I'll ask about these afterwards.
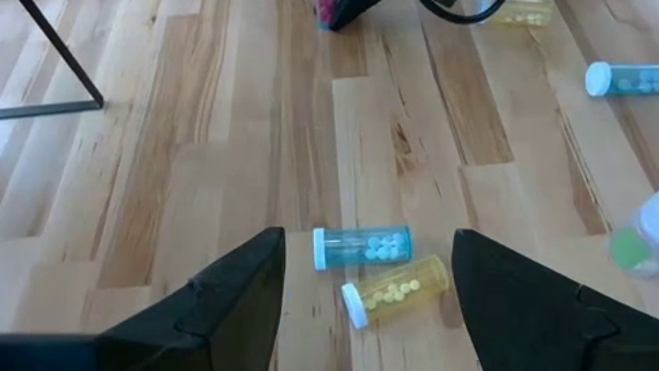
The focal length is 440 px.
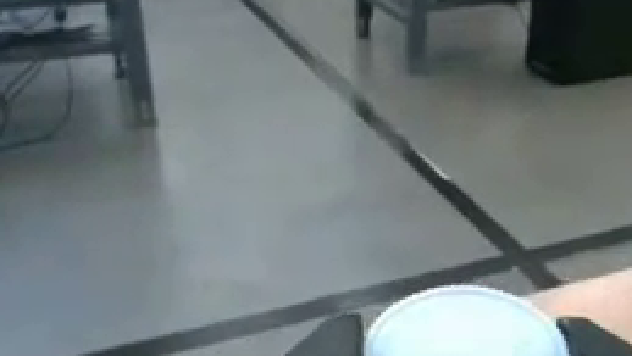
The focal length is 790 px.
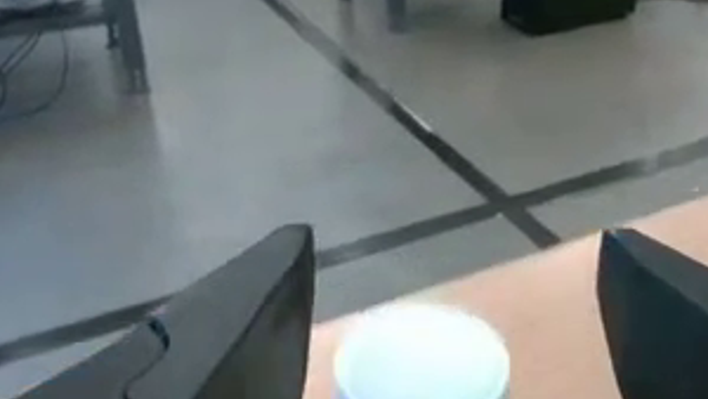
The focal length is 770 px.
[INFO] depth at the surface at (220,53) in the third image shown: 308.5 cm
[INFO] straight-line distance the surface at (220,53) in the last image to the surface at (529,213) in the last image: 159.7 cm
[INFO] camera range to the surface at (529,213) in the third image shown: 201.0 cm
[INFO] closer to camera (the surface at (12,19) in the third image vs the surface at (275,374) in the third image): the surface at (275,374) in the third image
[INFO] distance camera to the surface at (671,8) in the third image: 327.8 cm
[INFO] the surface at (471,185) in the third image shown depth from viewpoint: 214.4 cm
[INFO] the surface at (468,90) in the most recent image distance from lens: 266.5 cm
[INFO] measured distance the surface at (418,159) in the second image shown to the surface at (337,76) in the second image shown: 82.3 cm
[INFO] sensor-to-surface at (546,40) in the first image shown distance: 38.2 cm
